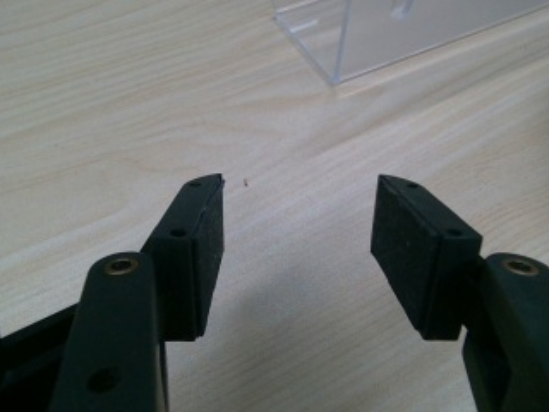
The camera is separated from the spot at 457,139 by 16 cm.
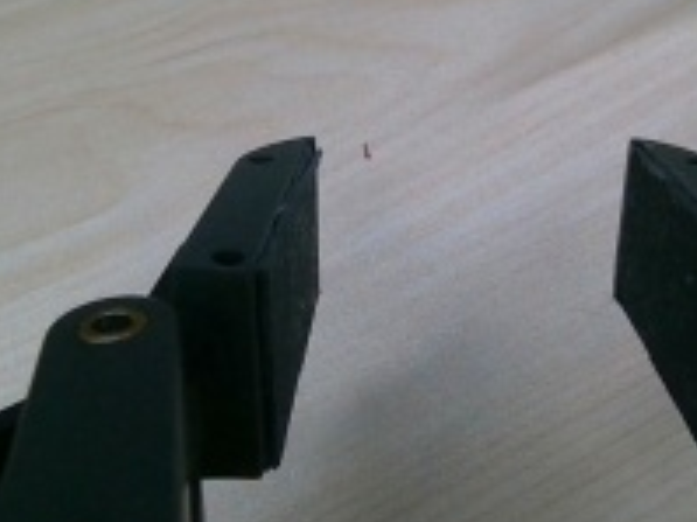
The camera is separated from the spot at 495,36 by 16 cm.
